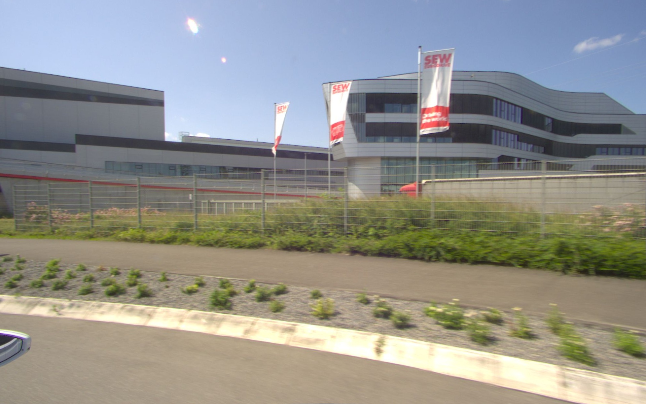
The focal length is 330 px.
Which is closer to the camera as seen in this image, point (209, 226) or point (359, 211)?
point (359, 211)

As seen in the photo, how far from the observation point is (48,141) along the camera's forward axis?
72.5m

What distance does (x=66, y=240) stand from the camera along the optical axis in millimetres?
11485

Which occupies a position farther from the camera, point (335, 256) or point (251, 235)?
point (251, 235)

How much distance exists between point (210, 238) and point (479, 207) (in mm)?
7315

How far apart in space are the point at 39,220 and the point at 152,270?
45.9 ft

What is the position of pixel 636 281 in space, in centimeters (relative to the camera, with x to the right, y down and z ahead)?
(504, 114, 532)

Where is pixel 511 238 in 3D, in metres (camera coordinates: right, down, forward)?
(4.02, 0.62, 7.04)

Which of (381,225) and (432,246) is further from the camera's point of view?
(381,225)

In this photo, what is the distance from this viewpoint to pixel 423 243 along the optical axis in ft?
23.5

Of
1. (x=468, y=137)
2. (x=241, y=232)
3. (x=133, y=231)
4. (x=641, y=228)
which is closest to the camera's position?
(x=641, y=228)

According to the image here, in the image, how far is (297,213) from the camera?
34.2 ft

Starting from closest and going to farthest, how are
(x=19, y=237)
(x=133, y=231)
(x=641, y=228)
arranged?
(x=641, y=228), (x=133, y=231), (x=19, y=237)

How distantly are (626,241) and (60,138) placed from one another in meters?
94.3

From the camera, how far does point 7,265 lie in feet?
24.1

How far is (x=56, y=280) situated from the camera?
5.66 meters

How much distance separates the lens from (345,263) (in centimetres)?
701

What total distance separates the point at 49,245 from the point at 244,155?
67335 millimetres

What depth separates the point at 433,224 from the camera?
7.63 metres

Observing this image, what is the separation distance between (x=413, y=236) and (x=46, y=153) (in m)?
86.1

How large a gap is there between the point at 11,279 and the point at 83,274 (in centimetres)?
107

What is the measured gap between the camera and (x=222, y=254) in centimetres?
832

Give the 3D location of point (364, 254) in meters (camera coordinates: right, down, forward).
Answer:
(0.98, 1.05, 7.85)
